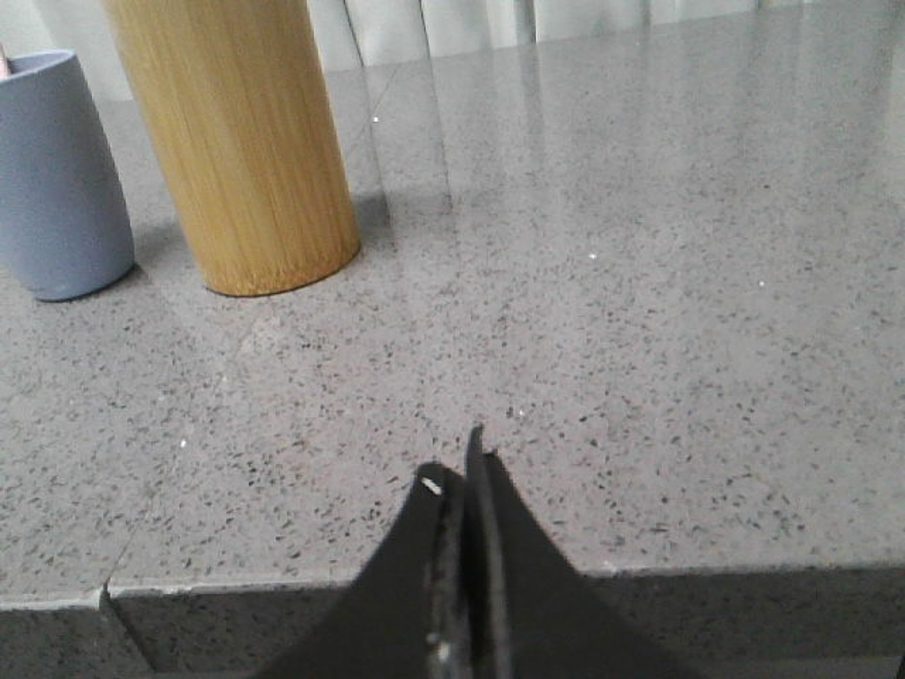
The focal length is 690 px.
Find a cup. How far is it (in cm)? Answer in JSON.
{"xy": [57, 176], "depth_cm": 31.7}
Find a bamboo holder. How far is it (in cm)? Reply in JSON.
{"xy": [234, 142], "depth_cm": 28.5}
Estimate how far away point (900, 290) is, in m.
0.252
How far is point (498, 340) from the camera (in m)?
0.264
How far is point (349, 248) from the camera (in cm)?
34.0
